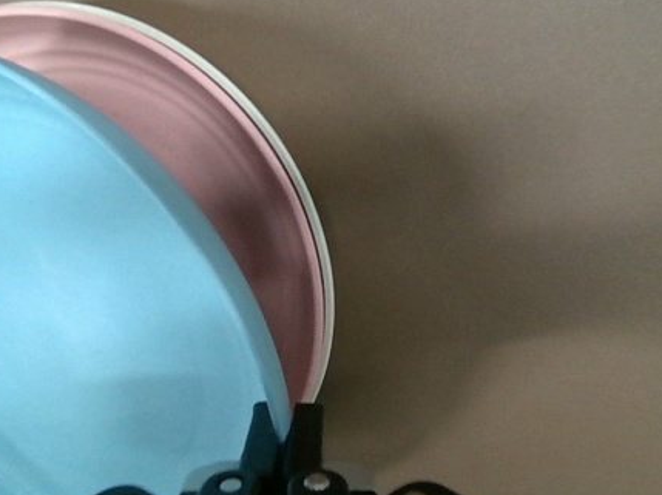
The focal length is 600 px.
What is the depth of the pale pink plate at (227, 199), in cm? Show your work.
Actual span: about 14.7 cm
Edges: (21, 3), (334, 313)
Span in the image = sqrt((334 - 21)^2 + (313 - 3)^2) = 441 px
Depth = focal length * actual span / span in the image = 600 * 14.7 / 441 = 20.0 cm
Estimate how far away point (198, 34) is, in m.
0.210
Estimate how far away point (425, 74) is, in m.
0.199
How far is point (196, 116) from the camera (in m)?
0.199
